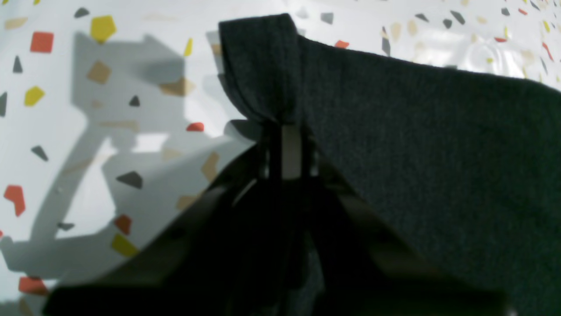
How far into the scene is pixel (10, 166), counting from the camera?
Answer:
Roughly 9.6cm
From the camera, how far is pixel (129, 274)?
Answer:
Roughly 5.1cm
